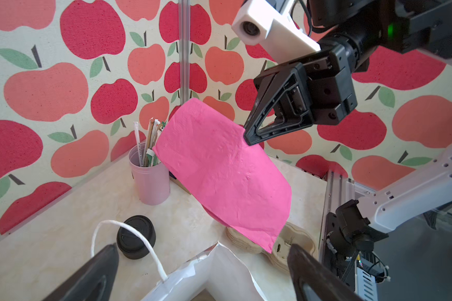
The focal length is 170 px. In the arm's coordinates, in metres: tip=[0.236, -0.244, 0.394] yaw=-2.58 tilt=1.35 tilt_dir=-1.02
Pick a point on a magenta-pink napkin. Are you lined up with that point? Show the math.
Magenta-pink napkin: at (227, 171)
Going straight down, the gripper lands: below the image
Offset right in the image ≈ 0.030 m
Offset up in the image ≈ 0.097 m
Image right, in the arm's axes = (cos(yaw), sin(yaw)) = (cos(-2.58), sin(-2.58)) = (-0.846, -0.533)
Image up, in the arm's axes = (-sin(yaw), cos(yaw)) = (0.533, -0.846)
Move = offset right × image right + offset up × image up = 0.030 × (-0.846, -0.533) + 0.097 × (0.533, -0.846) = (0.026, -0.098) m
Goal = tip + move = (0.236, -0.244) + (0.026, -0.098) = (0.262, -0.342) m
Distance to move = √(0.026² + (-0.098)²) = 0.101 m
Lined up (within 0.02 m)? 0.101 ≥ 0.02, so no
